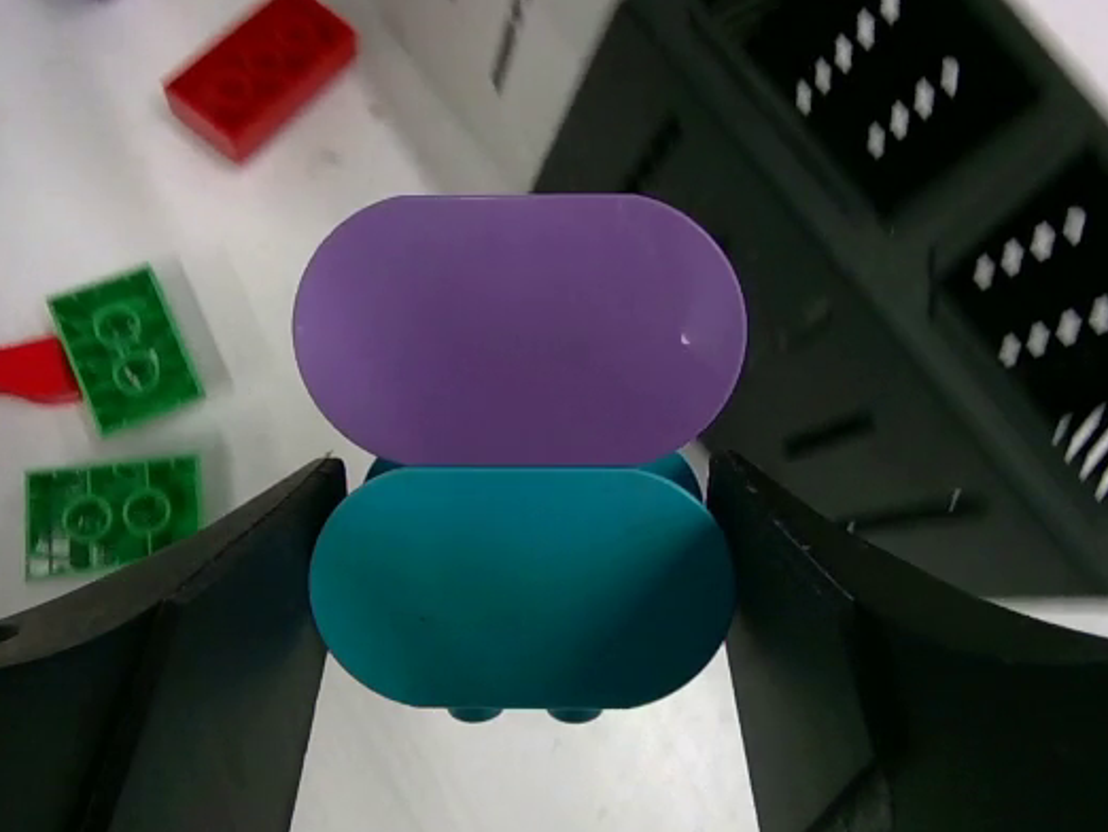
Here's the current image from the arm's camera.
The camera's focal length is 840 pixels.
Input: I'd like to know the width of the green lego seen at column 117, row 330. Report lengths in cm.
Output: ~3.2 cm
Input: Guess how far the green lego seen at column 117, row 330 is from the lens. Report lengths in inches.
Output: ~10.2 in
